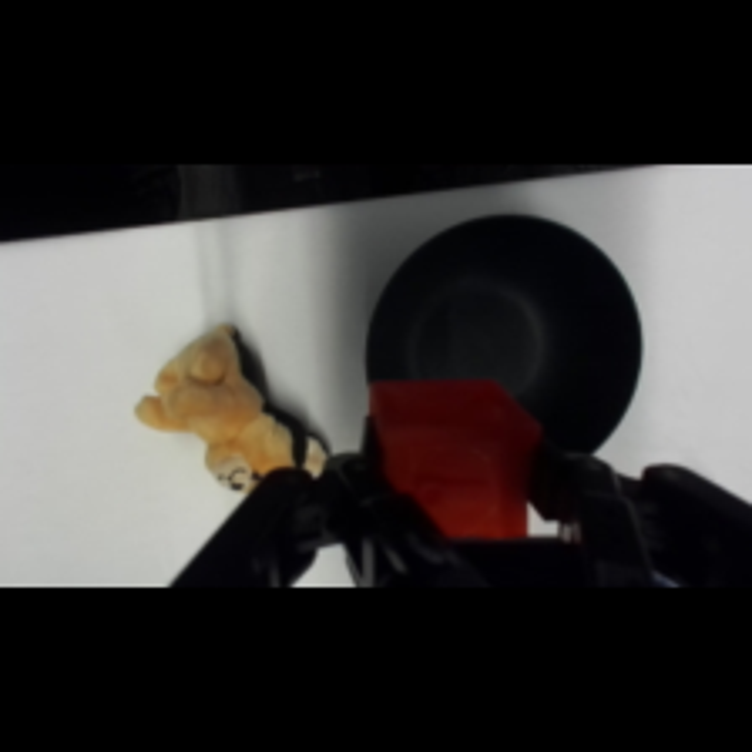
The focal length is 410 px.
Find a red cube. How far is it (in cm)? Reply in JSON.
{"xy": [454, 458], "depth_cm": 13.1}
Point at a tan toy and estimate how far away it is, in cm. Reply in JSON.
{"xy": [216, 407], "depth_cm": 26.5}
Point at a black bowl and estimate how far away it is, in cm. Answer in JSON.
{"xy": [505, 327], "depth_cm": 31.4}
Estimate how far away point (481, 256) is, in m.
0.29
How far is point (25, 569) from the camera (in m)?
0.35
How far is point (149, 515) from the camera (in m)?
0.34
